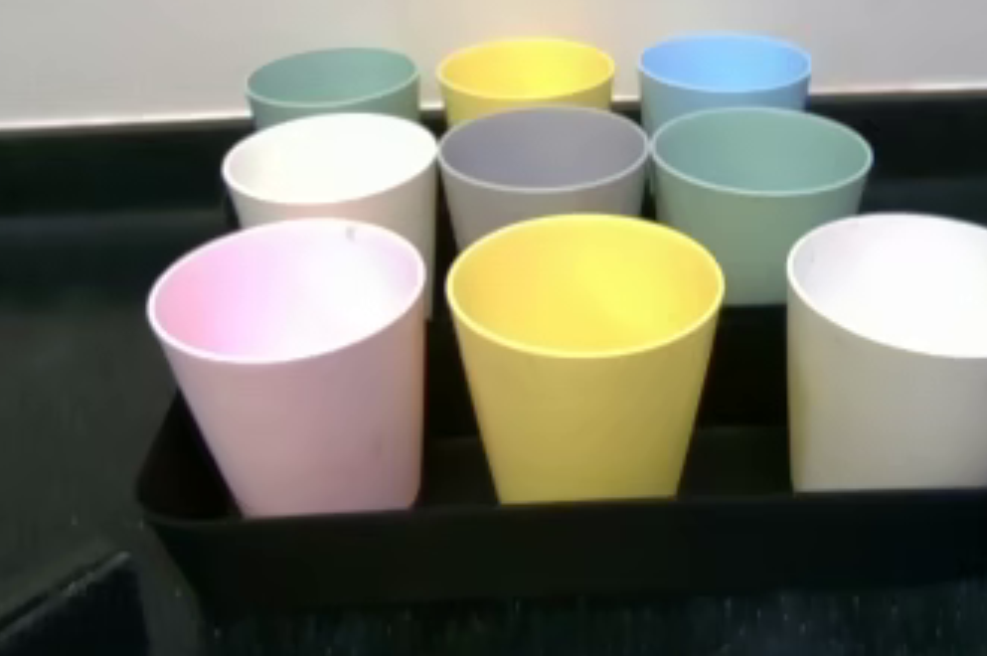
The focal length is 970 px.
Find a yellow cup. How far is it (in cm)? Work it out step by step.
Position in the image: (508, 67)
Edge pixels: (443, 85), (612, 68)
Size in the image = sqrt((612 - 443)^2 + (85 - 68)^2) = 170 px
Physical size ≈ 8.3 cm
Depth = focal length * physical size / size in the image = 970 * 8.3 / 170 = 47.4 cm
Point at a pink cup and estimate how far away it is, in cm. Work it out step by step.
Position in the image: (284, 305)
Edge pixels: (286, 222), (286, 514)
Size in the image = 514 - 222 = 292 px
Physical size ≈ 8.7 cm
Depth = focal length * physical size / size in the image = 970 * 8.7 / 292 = 28.9 cm
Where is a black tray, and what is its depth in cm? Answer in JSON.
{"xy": [746, 535], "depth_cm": 26.7}
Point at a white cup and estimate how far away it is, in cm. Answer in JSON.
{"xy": [934, 308], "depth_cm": 29.5}
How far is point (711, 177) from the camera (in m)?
0.39
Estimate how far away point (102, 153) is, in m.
0.51
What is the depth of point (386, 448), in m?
0.27
